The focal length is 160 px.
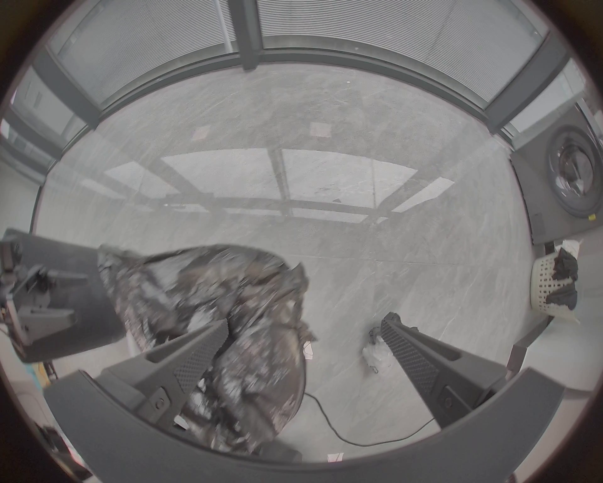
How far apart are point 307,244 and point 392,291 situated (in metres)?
0.250

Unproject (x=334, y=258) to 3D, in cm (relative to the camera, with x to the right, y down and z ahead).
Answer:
(8.1, 4.0, 39.1)

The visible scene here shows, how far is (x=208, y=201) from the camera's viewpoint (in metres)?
0.413

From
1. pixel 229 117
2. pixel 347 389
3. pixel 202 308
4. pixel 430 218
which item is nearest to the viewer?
pixel 202 308

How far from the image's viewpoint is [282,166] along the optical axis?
16.94 inches

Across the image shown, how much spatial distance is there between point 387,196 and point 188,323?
49.8cm

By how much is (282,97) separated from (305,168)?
0.345 meters

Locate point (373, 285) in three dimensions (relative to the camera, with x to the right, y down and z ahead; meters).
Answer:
(0.181, 0.110, 0.380)

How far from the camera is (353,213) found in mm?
409

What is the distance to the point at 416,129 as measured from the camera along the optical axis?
0.470 meters

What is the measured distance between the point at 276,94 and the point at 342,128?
299 millimetres

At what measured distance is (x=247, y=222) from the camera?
0.404 metres

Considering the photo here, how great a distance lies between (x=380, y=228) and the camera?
403mm

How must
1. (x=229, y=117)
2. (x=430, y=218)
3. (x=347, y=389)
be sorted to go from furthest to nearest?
(x=229, y=117) → (x=430, y=218) → (x=347, y=389)

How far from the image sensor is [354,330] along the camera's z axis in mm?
362

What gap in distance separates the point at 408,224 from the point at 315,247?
27.5cm

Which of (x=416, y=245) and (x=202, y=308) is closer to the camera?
(x=202, y=308)

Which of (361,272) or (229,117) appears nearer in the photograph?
(361,272)

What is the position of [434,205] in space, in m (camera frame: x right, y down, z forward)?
(0.418, -0.114, 0.417)

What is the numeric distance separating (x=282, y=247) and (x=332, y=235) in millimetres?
125

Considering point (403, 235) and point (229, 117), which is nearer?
point (403, 235)

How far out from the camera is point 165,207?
16.19 inches

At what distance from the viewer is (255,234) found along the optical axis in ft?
1.309
